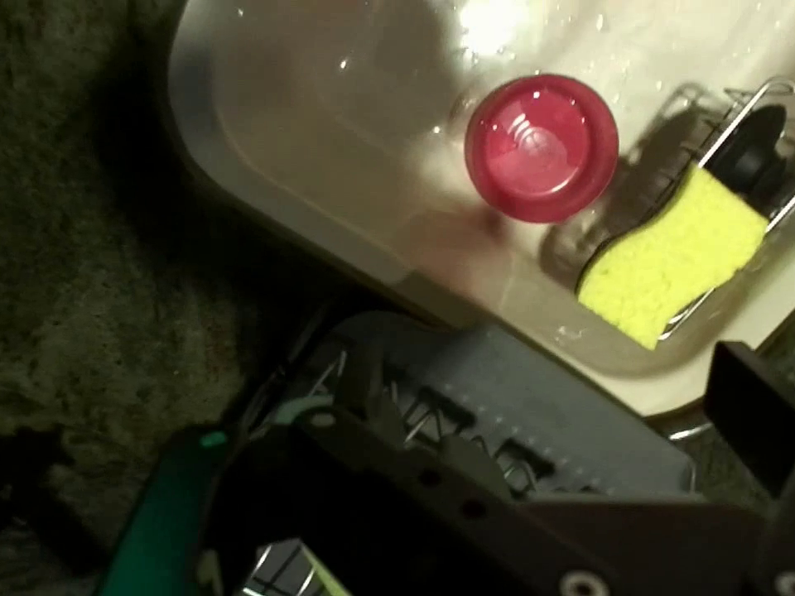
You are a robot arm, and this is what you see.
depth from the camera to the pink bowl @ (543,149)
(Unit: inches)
Roughly 21.2 inches from the viewpoint.
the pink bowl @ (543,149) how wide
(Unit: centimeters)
It's about 13.0 centimeters across.
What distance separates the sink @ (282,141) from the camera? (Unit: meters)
It's about 0.422 meters away.
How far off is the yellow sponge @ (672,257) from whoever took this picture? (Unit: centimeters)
Estimated at 40.8 centimeters.
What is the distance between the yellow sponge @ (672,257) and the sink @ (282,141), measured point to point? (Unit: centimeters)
Estimated: 27.8 centimeters.
